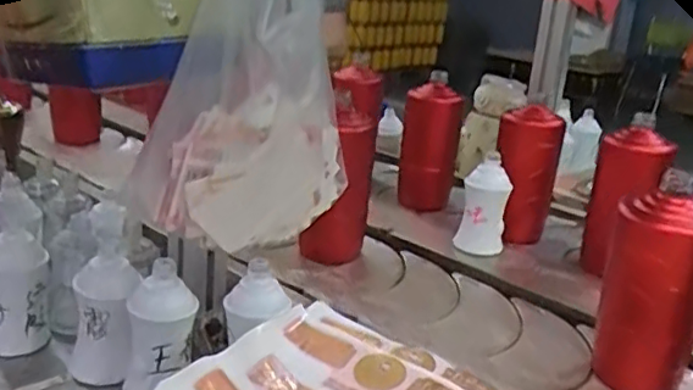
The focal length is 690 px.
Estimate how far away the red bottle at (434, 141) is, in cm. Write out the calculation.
Edge pixels: (439, 70), (421, 212)
Real span: about 21.4 cm
Apparent span = sqrt((439 - 421)^2 + (212 - 70)^2) = 143 px
Distance from the camera = focal length * real span / apparent span = 690 * 21.4 / 143 = 103.3 cm
